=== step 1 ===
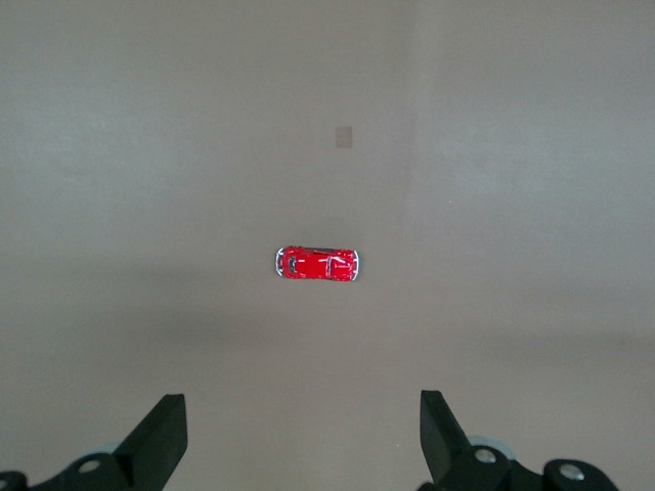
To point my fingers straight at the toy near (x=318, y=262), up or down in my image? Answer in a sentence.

Go up.

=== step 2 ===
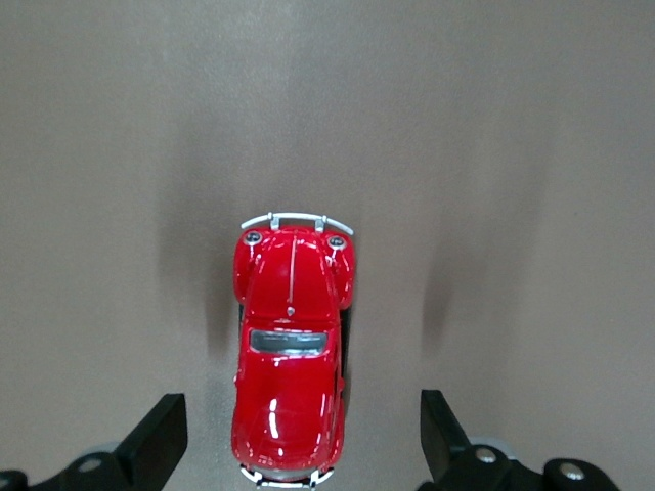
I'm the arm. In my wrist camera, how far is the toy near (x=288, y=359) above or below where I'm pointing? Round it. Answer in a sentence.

I'd say 3 cm up.

